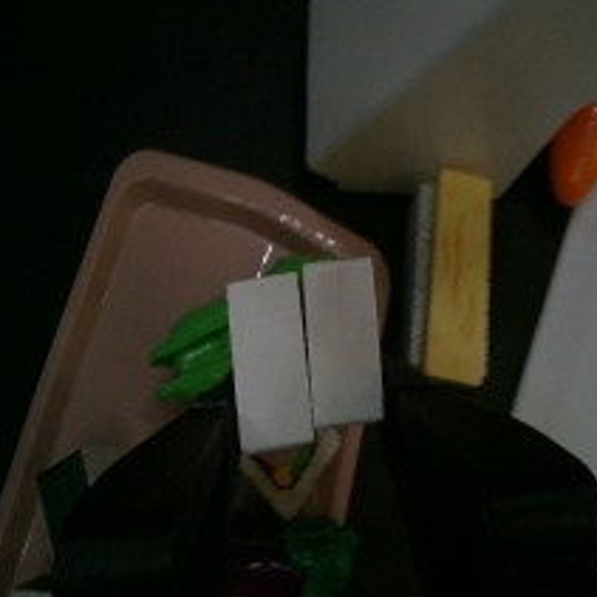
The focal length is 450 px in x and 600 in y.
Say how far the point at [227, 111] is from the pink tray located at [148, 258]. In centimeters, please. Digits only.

9.0

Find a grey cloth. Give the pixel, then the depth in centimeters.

not visible

